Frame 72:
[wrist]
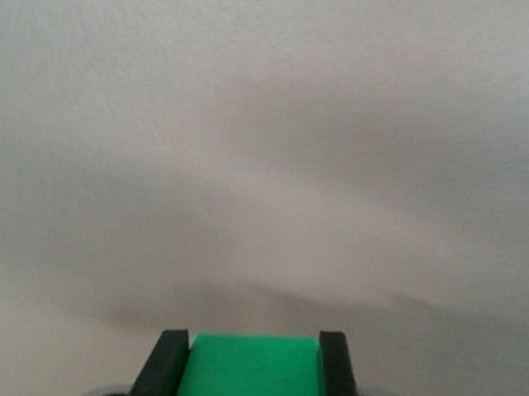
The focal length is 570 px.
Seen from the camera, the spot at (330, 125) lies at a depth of 19.2cm.
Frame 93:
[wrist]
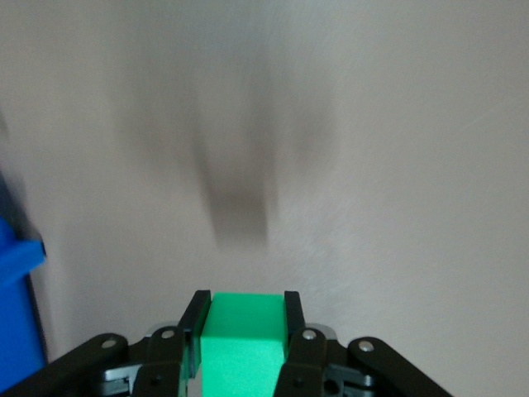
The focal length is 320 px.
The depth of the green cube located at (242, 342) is 12.5cm.
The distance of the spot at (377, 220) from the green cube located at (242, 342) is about 13.4cm.
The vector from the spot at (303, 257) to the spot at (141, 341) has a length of 13.1cm.
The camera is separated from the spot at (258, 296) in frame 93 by 15.5cm.
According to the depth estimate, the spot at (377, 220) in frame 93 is 21.9cm from the camera.
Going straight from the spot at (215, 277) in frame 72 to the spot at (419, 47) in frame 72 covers 10.9cm.
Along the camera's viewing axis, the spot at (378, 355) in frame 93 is 10.4cm out.
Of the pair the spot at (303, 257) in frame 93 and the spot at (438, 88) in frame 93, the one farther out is the spot at (303, 257) in frame 93.
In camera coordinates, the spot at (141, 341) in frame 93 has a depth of 12.2cm.
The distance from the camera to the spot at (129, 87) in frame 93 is 20.6cm.
